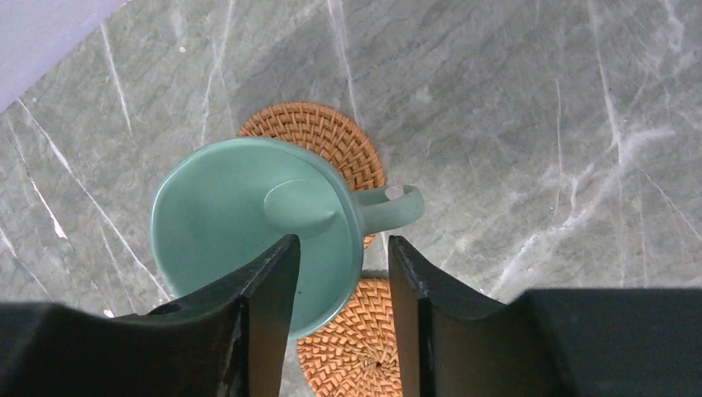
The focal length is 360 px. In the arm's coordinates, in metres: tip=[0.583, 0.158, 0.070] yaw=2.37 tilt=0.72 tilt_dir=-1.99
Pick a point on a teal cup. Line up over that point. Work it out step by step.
Teal cup: at (254, 190)
Spot straight below the gripper: (376, 212)
Gap right in the picture ≈ -0.057 m
Gap up in the picture ≈ 0.014 m
Picture right, in the arm's axes = (cos(yaw), sin(yaw)) = (cos(2.37), sin(2.37)) = (-0.717, 0.697)
Picture up, in the arm's axes = (-sin(yaw), cos(yaw)) = (-0.697, -0.717)
Move = gap right × picture right + gap up × picture up = -0.057 × (-0.717, 0.697) + 0.014 × (-0.697, -0.717) = (0.031, -0.050) m
Goal = tip + move = (0.583, 0.158) + (0.031, -0.050) = (0.614, 0.108) m
Distance to move = √(0.031² + (-0.050)²) = 0.059 m
Lined up already (within 0.02 m)? 0.059 ≥ 0.02, so no
